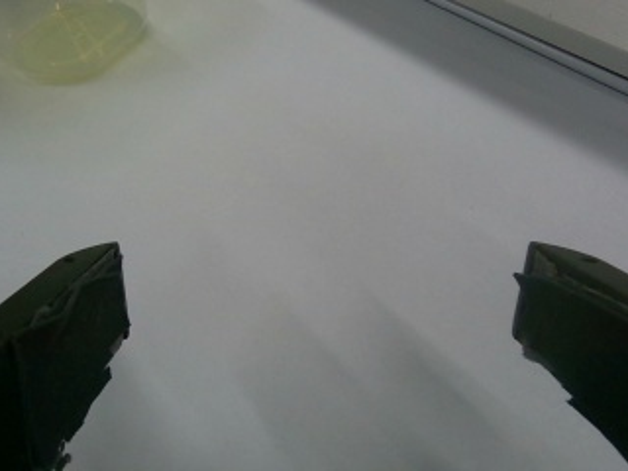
Q1. At what distance from the camera does the lid at x=65, y=30 appear?
A1. Looks like 22.1 cm.

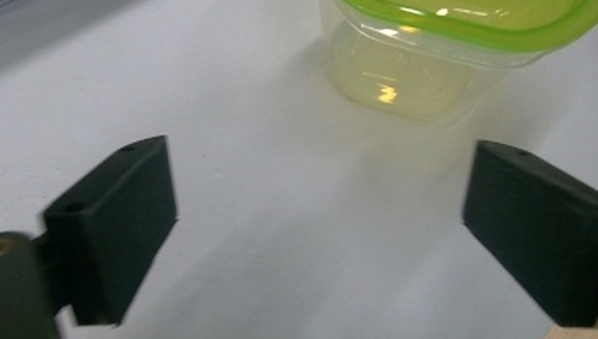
Q2. At what distance from the camera does point x=153, y=163 appear?
A2. Looks like 9.0 cm.

